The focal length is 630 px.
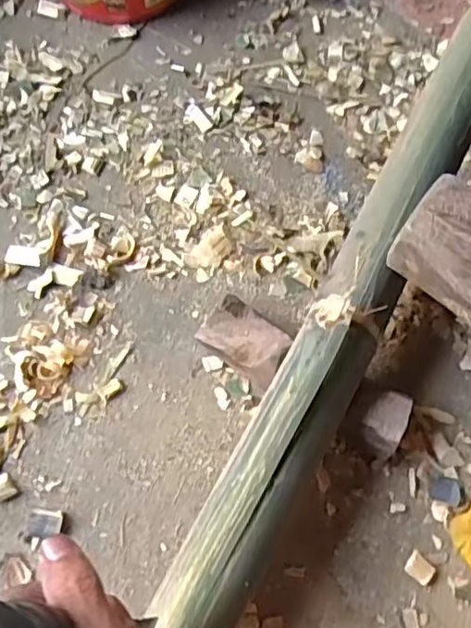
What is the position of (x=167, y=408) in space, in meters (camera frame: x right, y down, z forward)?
(-0.053, 0.071, 0.484)

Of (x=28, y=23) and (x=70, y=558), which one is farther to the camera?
(x=28, y=23)

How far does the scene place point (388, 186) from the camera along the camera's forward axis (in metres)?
0.47

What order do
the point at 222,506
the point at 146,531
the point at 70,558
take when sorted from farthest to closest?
the point at 146,531 > the point at 222,506 > the point at 70,558

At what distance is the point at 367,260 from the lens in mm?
424

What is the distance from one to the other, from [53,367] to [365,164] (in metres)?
0.33

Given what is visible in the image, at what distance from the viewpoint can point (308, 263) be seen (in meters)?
0.52

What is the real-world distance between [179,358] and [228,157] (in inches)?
7.71

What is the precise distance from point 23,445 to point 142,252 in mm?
180

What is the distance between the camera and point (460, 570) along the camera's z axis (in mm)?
456

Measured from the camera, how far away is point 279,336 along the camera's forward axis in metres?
0.47

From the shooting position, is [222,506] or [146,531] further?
[146,531]

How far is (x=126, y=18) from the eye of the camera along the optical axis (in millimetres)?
607

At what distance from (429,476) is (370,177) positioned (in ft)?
0.85

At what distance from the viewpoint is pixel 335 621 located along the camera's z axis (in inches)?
17.32

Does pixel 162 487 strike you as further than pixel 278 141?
No

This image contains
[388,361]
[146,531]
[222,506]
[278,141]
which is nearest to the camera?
[222,506]

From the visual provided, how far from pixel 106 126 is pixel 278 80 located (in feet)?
0.57

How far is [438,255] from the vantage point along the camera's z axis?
1.192 ft

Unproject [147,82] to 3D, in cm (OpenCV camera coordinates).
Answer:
(-8.6, -22.5, 59.3)

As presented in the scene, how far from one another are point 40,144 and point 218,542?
1.243 feet

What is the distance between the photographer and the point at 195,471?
0.47m

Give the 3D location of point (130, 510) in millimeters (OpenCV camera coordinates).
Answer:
(-76, 140, 456)
